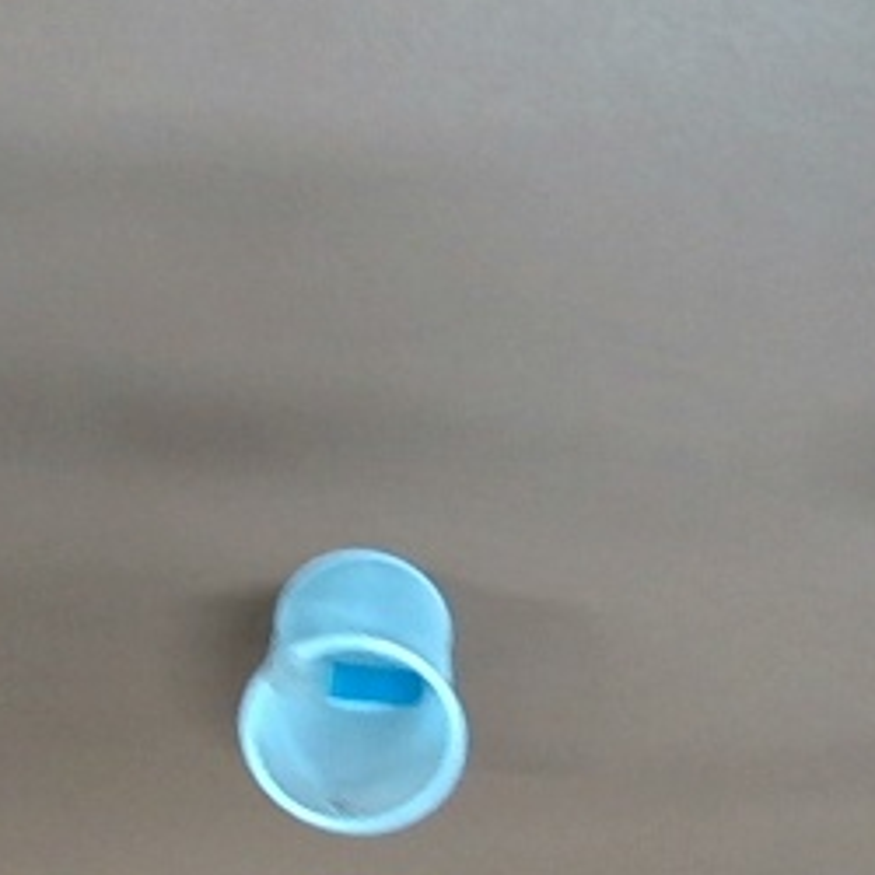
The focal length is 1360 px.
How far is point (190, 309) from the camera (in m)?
0.607
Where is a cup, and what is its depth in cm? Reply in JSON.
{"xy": [348, 726], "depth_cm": 63.5}
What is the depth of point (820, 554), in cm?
62.5
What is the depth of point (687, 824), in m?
0.667
